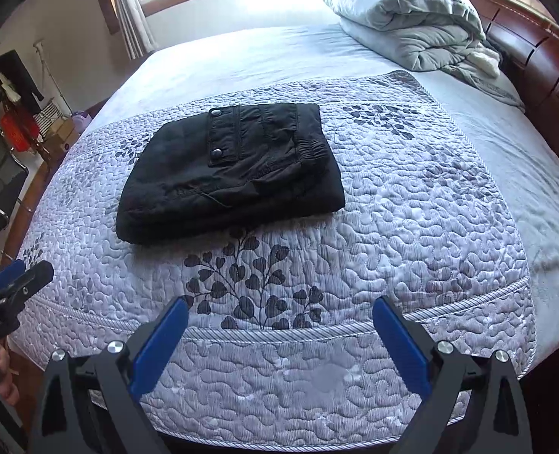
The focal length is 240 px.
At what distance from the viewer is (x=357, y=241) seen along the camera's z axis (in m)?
0.30

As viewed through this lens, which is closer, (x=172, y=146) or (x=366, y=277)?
(x=366, y=277)

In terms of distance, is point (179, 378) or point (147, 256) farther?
point (147, 256)

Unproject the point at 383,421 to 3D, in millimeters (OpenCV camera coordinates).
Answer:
(119, 222, 176)

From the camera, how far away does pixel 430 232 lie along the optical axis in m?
0.29

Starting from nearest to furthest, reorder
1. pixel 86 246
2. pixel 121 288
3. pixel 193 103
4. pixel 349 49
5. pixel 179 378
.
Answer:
pixel 179 378 < pixel 121 288 < pixel 86 246 < pixel 193 103 < pixel 349 49

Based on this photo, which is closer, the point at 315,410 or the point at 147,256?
the point at 315,410

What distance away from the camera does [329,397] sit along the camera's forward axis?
0.688 feet

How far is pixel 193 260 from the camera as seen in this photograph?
0.31 meters

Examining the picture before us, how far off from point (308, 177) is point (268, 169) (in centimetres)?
5.1

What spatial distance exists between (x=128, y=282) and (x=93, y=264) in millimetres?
107

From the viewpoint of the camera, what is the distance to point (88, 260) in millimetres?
324

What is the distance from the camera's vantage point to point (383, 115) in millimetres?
456

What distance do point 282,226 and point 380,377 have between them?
0.24 metres

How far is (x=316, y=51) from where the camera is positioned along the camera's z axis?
28.71 inches

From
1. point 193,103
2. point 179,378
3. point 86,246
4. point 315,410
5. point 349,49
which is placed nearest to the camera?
point 315,410

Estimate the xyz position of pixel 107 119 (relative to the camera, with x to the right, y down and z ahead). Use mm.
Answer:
(-679, -431, 663)

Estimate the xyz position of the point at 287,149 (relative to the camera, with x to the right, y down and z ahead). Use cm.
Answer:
(1.0, -10.1, 29.4)

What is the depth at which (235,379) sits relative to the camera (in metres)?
0.23

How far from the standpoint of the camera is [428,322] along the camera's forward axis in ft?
0.79

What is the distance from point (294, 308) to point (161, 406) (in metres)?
0.23

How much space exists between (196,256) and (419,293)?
1.013 ft

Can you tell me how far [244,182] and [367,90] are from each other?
0.48m
